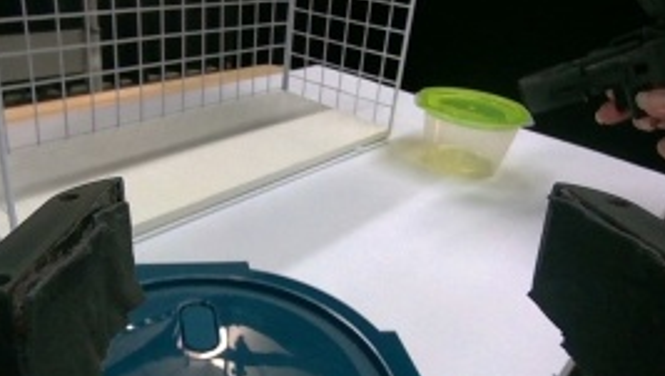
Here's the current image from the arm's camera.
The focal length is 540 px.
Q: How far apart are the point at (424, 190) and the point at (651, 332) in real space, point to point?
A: Approx. 420 mm.
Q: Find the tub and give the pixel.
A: (471, 125)
